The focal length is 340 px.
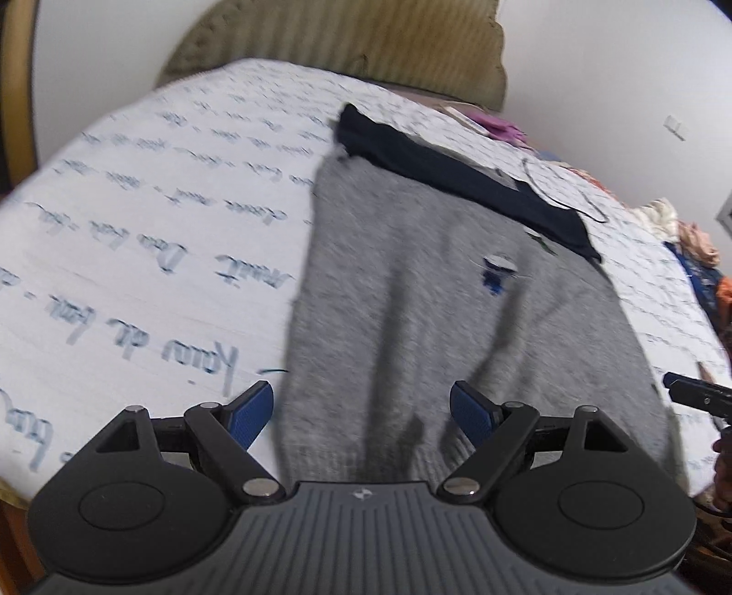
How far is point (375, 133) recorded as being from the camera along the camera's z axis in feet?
1.346

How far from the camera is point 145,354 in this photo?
135mm

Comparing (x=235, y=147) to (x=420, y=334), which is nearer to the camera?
(x=420, y=334)

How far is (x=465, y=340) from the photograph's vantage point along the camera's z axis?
0.217 meters

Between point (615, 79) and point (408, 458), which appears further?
point (615, 79)

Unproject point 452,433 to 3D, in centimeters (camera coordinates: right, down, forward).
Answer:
(4.6, 6.6, 16.4)

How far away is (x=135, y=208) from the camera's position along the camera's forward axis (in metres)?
0.195

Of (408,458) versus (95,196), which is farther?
(95,196)

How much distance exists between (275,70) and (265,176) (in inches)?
21.53

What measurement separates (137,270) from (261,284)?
2.95 inches

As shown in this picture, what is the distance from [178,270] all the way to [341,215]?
5.28 inches

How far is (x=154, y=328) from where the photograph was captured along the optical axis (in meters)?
0.147

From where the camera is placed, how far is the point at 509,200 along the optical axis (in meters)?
0.444

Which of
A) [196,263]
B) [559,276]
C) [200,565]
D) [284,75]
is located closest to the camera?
[200,565]

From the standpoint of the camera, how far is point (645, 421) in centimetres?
22.3

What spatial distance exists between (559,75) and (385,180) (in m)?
2.322

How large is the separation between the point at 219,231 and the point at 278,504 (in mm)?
195

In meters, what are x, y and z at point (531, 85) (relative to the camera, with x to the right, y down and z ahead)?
(1.166, -1.514, 1.801)

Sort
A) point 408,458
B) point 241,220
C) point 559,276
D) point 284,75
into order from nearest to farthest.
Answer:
point 408,458 → point 241,220 → point 559,276 → point 284,75

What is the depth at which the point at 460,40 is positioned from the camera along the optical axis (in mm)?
1242

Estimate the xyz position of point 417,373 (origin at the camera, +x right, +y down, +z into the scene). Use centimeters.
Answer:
(3.0, 3.8, 18.5)

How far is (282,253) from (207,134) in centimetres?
20.3

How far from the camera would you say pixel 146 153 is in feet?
0.803
